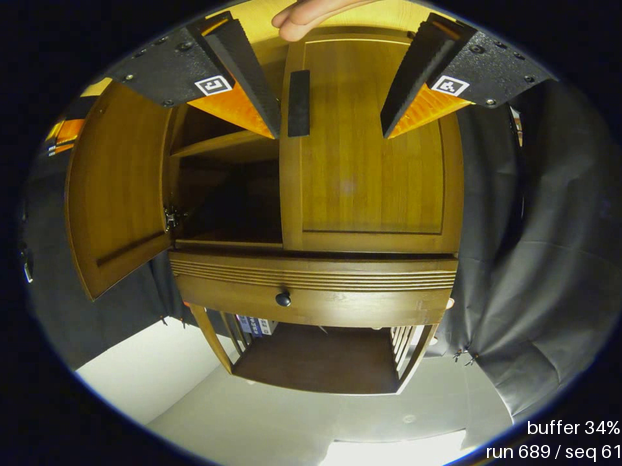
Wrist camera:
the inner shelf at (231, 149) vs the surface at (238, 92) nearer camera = The surface at (238, 92).
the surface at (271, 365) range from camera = 0.560 m.
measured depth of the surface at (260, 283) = 0.321 m.
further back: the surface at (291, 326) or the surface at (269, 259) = The surface at (291, 326).
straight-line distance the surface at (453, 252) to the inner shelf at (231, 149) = 0.468 m.
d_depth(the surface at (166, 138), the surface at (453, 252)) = 0.060 m.
